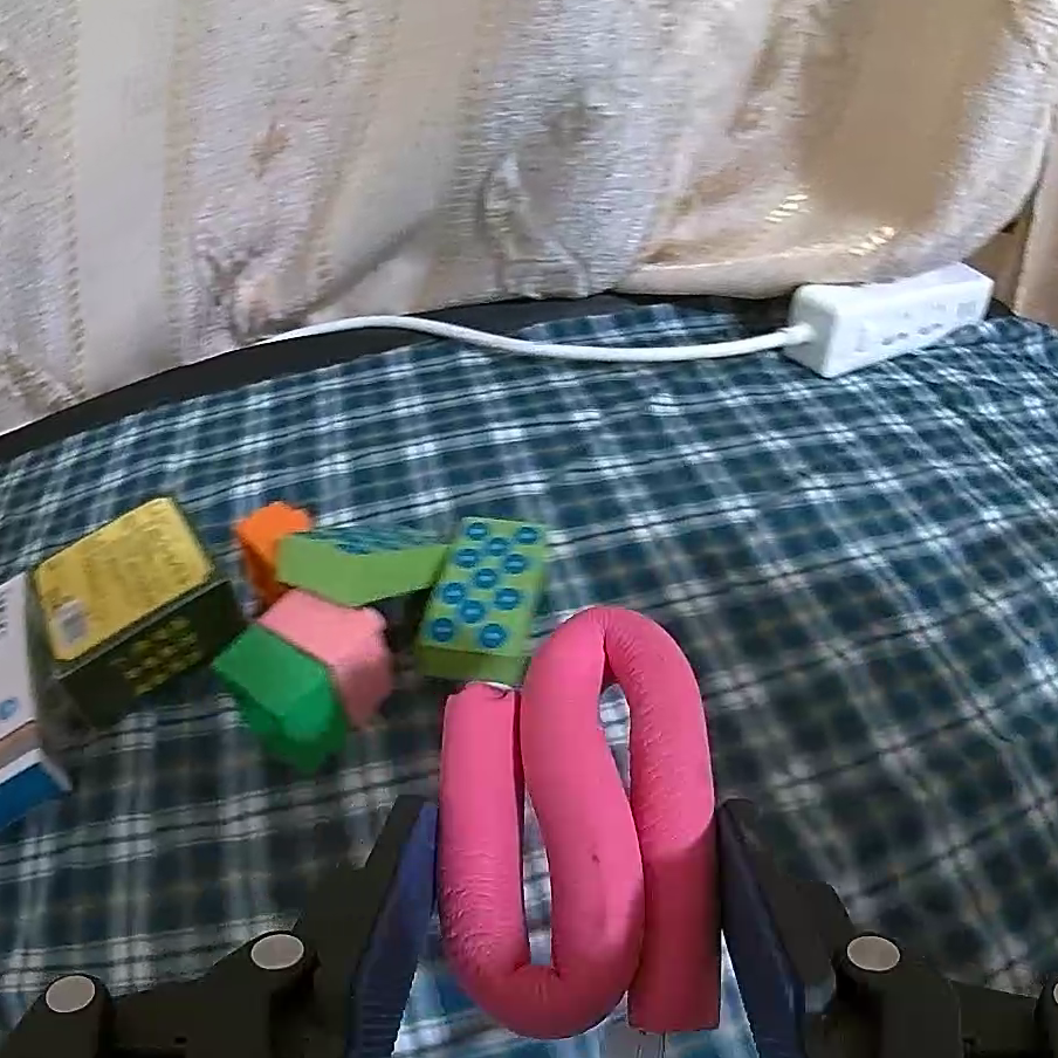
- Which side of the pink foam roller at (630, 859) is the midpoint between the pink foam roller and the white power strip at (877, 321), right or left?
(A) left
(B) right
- B
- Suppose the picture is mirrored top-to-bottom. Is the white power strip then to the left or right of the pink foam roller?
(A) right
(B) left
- A
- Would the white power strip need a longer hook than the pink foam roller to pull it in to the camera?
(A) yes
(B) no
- A
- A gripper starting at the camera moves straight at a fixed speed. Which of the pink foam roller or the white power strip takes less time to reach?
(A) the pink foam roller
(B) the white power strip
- A
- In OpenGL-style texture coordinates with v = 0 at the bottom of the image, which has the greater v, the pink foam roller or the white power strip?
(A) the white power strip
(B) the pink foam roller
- A
